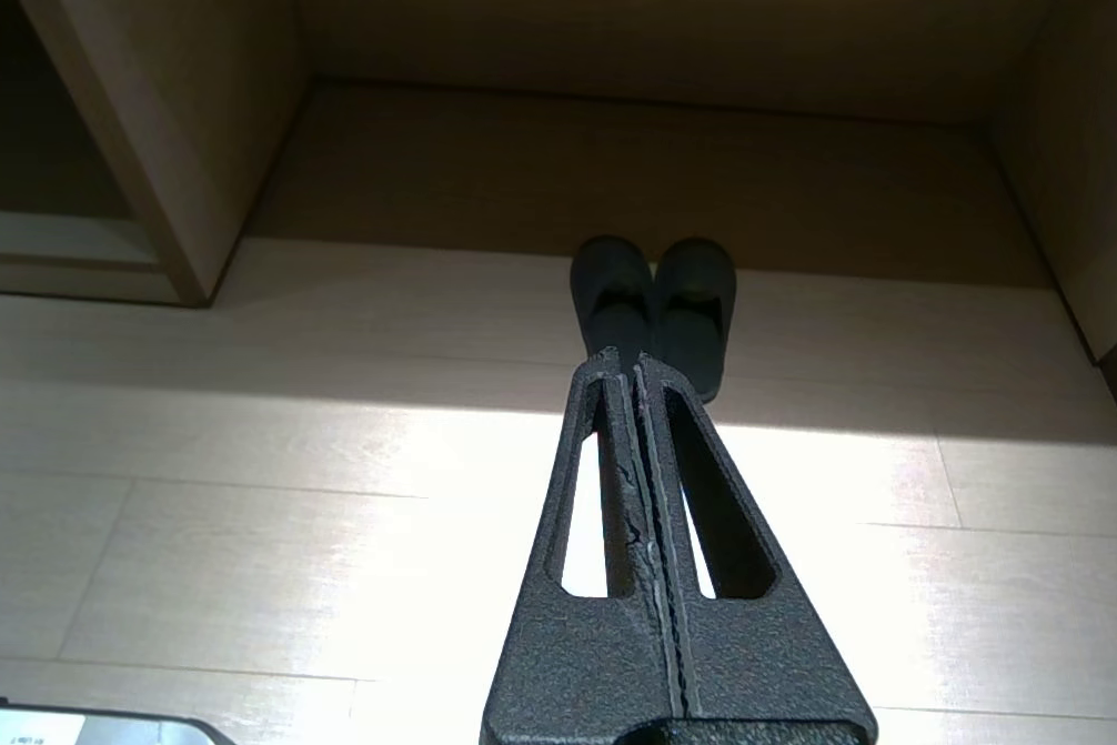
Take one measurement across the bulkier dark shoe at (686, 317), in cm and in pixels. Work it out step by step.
Physical size ~ 10.2 cm
Endpoints: (652, 313), (730, 324)
Apparent size = sqrt((730 - 652)**2 + (324 - 313)**2) = 79 px
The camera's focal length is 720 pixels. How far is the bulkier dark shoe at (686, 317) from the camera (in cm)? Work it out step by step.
Depth = focal length * physical size / apparent size = 720 * 10.2 / 79 = 93.0 cm
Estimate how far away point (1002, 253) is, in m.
1.056
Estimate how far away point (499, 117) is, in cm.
118.3
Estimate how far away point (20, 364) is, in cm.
86.1
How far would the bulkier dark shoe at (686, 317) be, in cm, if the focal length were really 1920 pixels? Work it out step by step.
Depth = focal length * physical size / apparent size = 1920 * 10.2 / 79 = 247.9 cm
